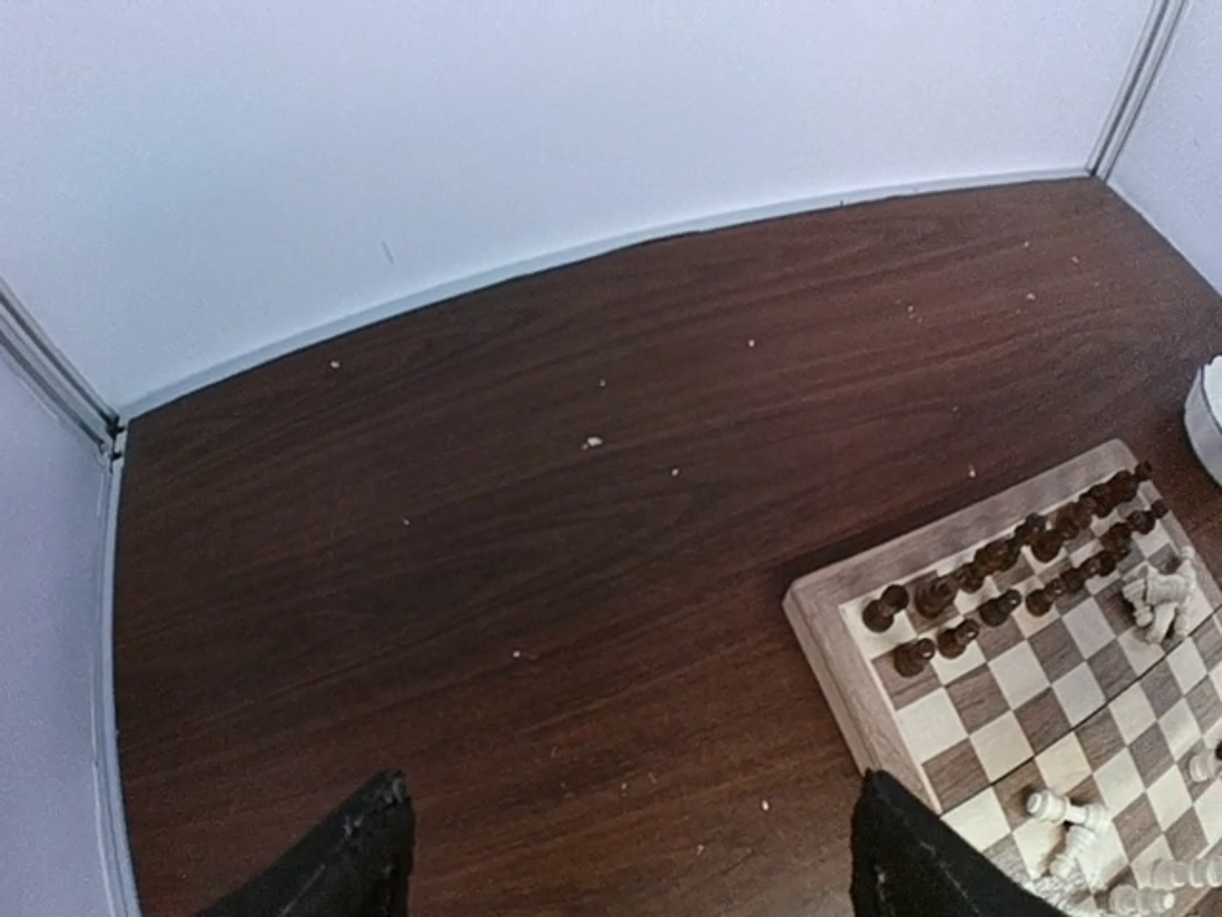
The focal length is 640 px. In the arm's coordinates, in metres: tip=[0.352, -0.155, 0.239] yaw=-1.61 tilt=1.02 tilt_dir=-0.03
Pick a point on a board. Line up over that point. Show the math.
Board: at (1058, 702)
Where the gripper would land: (643, 846)
Gap right in the image ≈ 0.226 m
Gap up in the image ≈ 0.051 m
Image right, in the arm's axes = (cos(yaw), sin(yaw)) = (cos(-1.61), sin(-1.61)) = (-0.039, -0.999)
Image up, in the arm's axes = (-sin(yaw), cos(yaw)) = (0.999, -0.039)
Move = gap right × image right + gap up × image up = 0.226 × (-0.039, -0.999) + 0.051 × (0.999, -0.039) = (0.042, -0.228) m
Goal = tip + move = (0.352, -0.155) + (0.042, -0.228) = (0.394, -0.383) m
Length of the move = √(0.042² + (-0.228)²) = 0.232 m
Lined up to begin with (within 0.02 m)? 0.232 ≥ 0.02, so no
